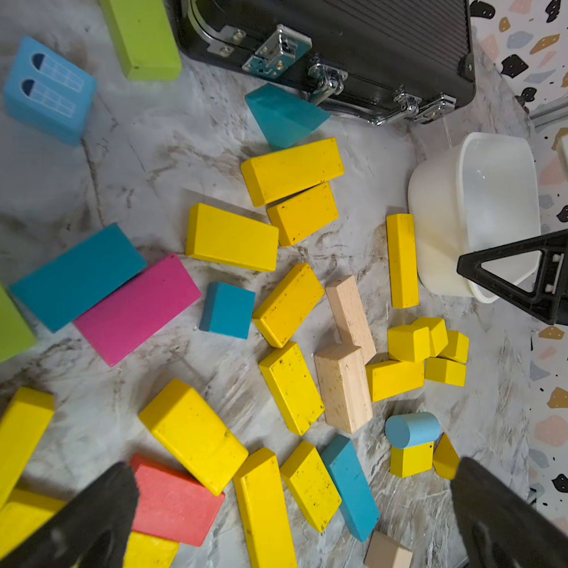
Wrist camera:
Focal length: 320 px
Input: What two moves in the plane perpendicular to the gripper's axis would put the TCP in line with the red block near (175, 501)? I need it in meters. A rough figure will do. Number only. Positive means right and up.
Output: (-0.07, -0.09)
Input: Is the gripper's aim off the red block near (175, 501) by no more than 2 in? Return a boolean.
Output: False
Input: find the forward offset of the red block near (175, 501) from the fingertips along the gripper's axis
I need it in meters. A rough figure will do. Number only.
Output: 0.05
